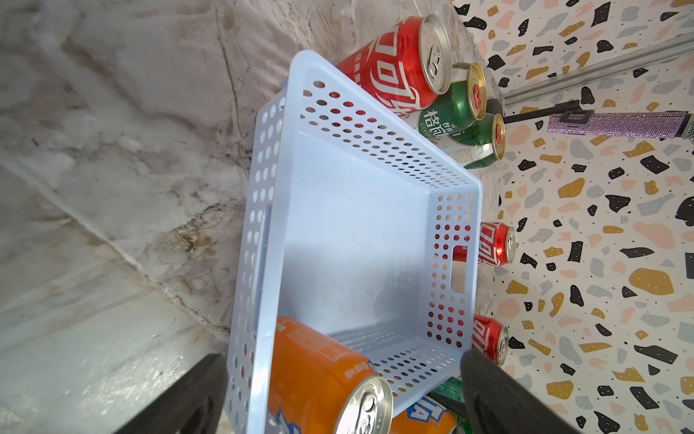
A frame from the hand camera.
> Would the tool's pointing direction hit within 1.5 in of the orange can @ (x=329, y=395)? Yes or no?
no
> What is the projected distance from the fingertips to the red can @ (x=401, y=67) along the approach direction in inches? Answer in a sentence.
Along the tool axis, the red can @ (x=401, y=67) sits beyond the tool tip by 6.0 in.
> how far is the dark green-and-white aluminium can @ (x=459, y=107) off the gripper centerline, left or right in inches? Answer in a sentence.
Centering the tool tip on the dark green-and-white aluminium can @ (x=459, y=107) calls for a sideways translation of 4.6 in right.
